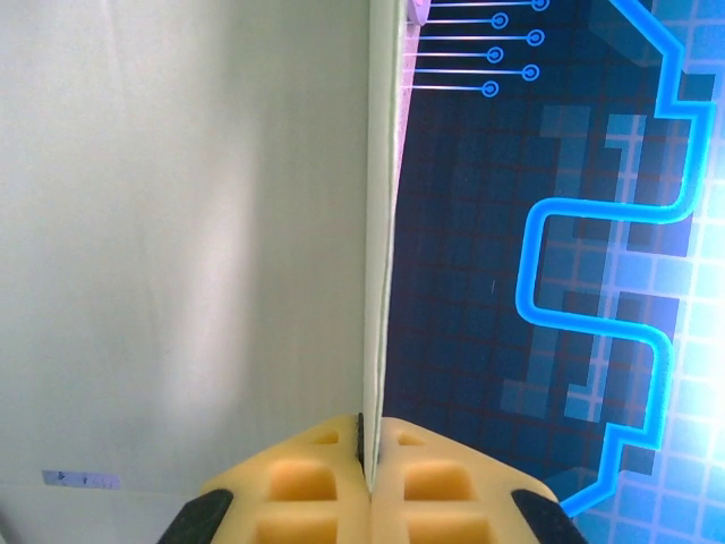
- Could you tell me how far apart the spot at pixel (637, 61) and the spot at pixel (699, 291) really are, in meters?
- 0.234m
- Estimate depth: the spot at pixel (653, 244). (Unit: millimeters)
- 430mm
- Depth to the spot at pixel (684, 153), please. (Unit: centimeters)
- 42.4cm
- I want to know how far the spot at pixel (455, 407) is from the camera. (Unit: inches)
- 18.9in
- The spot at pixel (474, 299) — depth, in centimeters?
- 47.7cm
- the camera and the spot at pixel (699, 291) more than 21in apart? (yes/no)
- no
